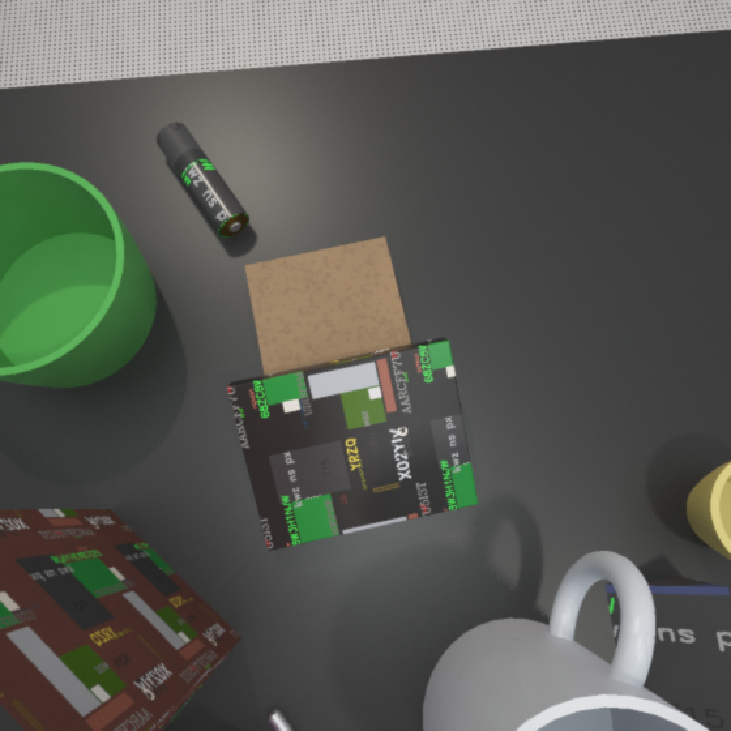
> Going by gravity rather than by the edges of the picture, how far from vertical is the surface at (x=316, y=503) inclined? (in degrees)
Approximately 66°
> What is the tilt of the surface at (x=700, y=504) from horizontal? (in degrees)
Approximately 78°
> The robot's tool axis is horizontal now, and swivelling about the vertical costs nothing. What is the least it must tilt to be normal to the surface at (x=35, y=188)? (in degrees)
Approximately 4°
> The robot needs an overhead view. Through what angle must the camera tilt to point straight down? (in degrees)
Approximately 14°
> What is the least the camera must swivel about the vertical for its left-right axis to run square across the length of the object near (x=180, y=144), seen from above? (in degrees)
Approximately 31°
